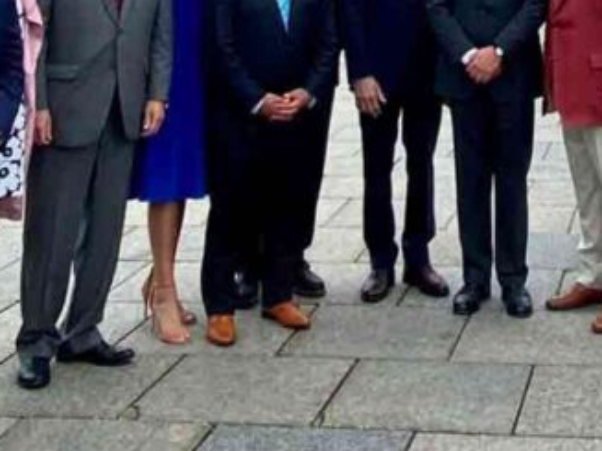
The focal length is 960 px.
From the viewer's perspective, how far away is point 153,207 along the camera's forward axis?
194 inches

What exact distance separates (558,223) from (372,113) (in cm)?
234

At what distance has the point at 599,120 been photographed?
463cm

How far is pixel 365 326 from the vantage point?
16.4 ft

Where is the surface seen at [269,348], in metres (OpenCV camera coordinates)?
(-0.14, 0.59, 4.75)

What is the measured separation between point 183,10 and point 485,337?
2.20 meters

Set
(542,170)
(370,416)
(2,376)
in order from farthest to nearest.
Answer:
(542,170) → (2,376) → (370,416)

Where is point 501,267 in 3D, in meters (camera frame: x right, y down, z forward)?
(1.07, 0.23, 5.08)

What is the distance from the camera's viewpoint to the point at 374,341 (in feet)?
15.6

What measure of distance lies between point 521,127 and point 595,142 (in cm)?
39

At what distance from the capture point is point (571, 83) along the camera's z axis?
4692 mm

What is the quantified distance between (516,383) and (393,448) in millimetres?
781

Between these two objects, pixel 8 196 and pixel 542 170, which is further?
pixel 542 170

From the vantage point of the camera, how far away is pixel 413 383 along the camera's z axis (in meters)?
4.16

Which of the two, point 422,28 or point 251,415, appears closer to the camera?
point 251,415

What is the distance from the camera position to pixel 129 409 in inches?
162

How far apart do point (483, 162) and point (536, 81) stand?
1.69ft

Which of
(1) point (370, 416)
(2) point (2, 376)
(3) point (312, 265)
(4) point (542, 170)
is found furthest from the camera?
(4) point (542, 170)

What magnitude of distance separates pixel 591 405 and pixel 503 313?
50.9 inches

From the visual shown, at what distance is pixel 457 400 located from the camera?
12.9 ft

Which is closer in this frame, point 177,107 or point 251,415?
point 251,415

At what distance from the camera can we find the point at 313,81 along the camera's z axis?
4.89 m

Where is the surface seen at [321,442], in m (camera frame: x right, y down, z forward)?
(0.08, 0.80, 3.66)
